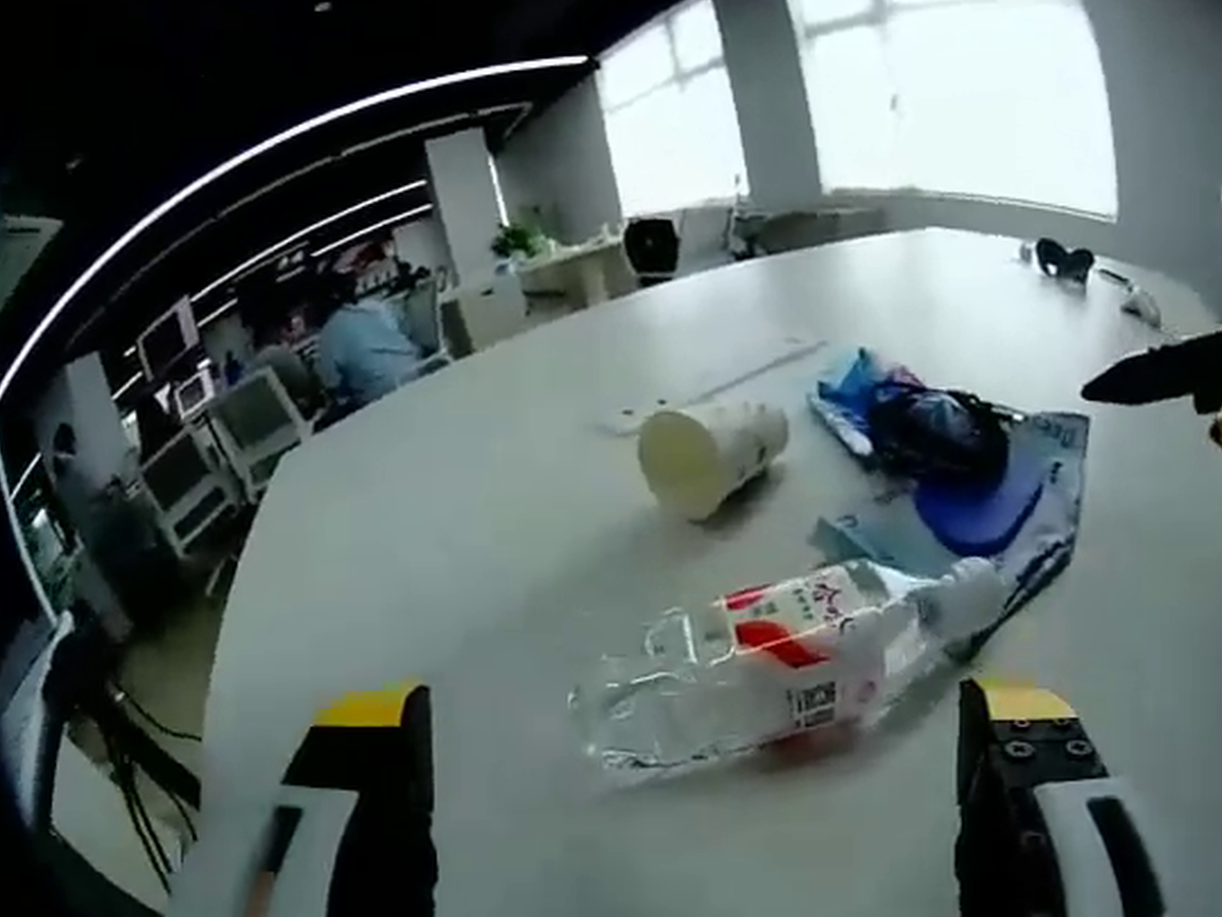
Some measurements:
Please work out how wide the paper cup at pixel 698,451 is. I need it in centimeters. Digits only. 5.7
